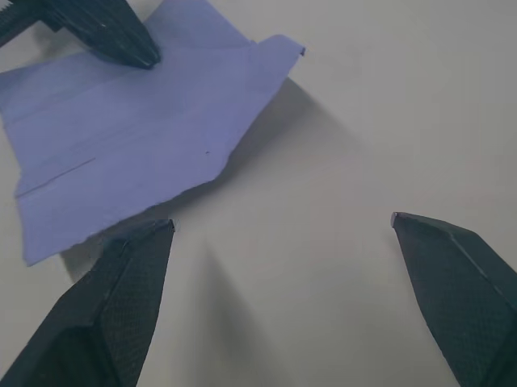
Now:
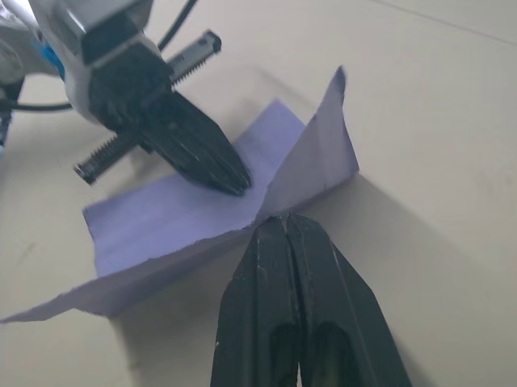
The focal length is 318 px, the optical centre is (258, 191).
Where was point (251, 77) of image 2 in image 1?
out of view
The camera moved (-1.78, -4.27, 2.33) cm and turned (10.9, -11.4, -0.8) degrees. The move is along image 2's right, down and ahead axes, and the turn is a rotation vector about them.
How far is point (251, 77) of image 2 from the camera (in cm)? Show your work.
Match in image 1: out of view, so can't triangulate
Depth ≈ 26.2 cm
